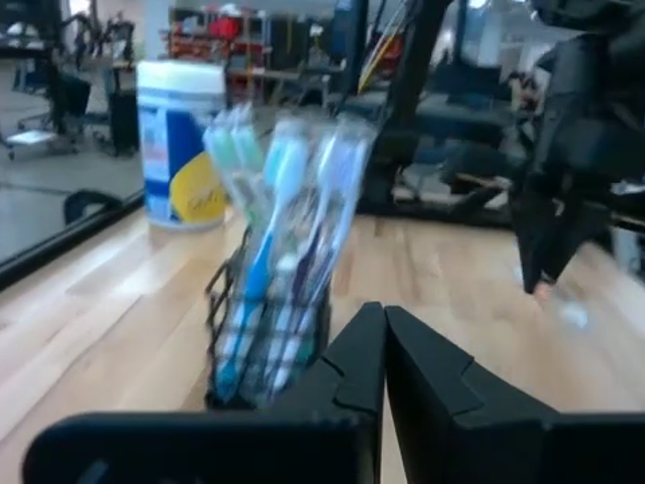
Query: Distance of the point at column 419, row 465 relative to the point at column 393, row 339?
A) 0.02 m B) 0.08 m C) 0.01 m D) 0.04 m
Result: A
Query: Checking: how far is the point at column 462, row 440 from my camera right now?
A) 0.05 m B) 0.08 m
Result: A
Query: Estimate the distance between the camera and the point at column 415, row 346.
A) 0.08 m B) 0.25 m C) 0.14 m
Result: A
Query: How far apart are the point at column 407, row 444 and the point at column 629, row 162 in real space, point to point?
A) 0.16 m B) 0.30 m
Result: B
Query: Tell me if the point at column 629, row 162 is farther away than the point at column 414, row 53.
A) Yes B) No
Result: B
